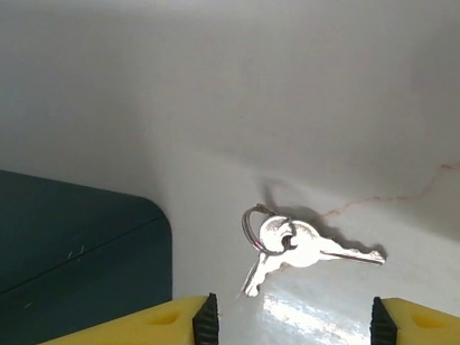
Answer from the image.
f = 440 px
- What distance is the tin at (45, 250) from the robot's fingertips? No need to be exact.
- The tin at (45, 250) is 0.06 metres away.
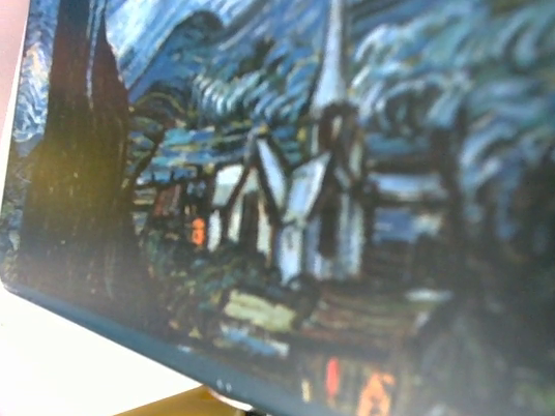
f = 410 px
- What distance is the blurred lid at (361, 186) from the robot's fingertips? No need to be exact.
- The blurred lid at (361, 186) is 0.08 metres away.
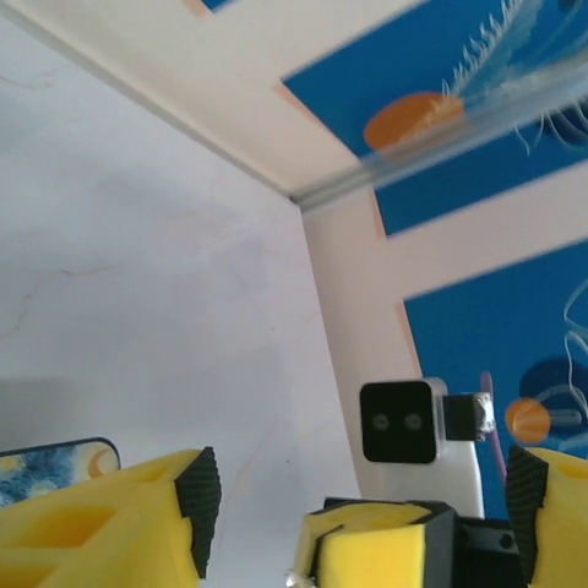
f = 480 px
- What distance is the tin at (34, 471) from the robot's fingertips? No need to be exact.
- The tin at (34, 471) is 0.23 metres away.
